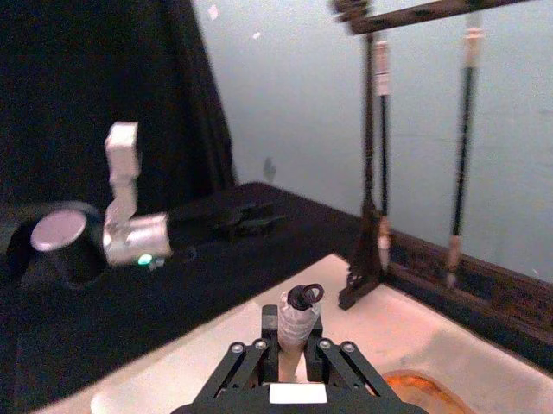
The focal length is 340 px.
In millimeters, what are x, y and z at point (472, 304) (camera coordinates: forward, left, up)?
(353, -207, -102)

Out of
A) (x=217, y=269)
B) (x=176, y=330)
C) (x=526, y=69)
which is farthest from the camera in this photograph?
(x=217, y=269)

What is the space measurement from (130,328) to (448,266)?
1.394 ft

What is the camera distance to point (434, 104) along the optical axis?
0.48m

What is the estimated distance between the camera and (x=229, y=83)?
935 mm

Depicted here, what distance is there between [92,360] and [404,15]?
0.53m

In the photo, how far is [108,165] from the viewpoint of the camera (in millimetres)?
886

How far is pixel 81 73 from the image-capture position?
0.81 metres

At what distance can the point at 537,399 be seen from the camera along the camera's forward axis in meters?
0.31

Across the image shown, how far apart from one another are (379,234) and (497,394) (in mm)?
190

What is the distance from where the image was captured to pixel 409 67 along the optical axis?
0.49 meters

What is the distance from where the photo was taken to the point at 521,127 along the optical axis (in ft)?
1.32

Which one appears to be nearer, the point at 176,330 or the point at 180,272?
the point at 176,330

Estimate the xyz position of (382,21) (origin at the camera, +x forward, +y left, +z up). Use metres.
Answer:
(0.322, -0.103, 0.177)

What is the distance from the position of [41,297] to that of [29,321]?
71 mm

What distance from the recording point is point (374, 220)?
1.367 feet

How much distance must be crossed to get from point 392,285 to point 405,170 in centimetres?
19.5

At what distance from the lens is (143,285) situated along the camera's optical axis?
1.919ft

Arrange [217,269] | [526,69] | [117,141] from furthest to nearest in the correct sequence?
[217,269]
[526,69]
[117,141]

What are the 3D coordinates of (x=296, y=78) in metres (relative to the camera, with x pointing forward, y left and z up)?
(0.702, -0.046, 0.266)

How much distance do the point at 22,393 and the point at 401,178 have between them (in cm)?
60.9

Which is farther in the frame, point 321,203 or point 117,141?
point 321,203

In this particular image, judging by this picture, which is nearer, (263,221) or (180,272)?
(263,221)
